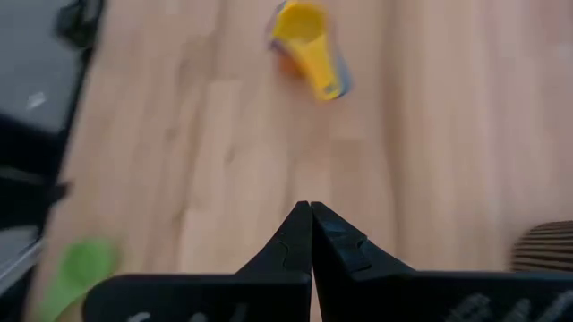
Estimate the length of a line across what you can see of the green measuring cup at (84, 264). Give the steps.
Actual span ~ 10.9 cm
Edges: (43, 299), (110, 243)
Span in pixels = sqrt((110 - 43)**2 + (299 - 243)**2) = 87 px
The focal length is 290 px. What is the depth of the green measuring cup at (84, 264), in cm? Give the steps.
Distance from the camera = focal length * actual span / span in pixels = 290 * 10.9 / 87 = 36.3 cm
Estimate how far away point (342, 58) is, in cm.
41.3
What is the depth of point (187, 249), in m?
0.37
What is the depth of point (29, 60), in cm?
46.2
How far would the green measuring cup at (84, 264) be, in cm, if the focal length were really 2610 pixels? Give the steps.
Distance from the camera = focal length * actual span / span in pixels = 2610 * 10.9 / 87 = 327.0 cm
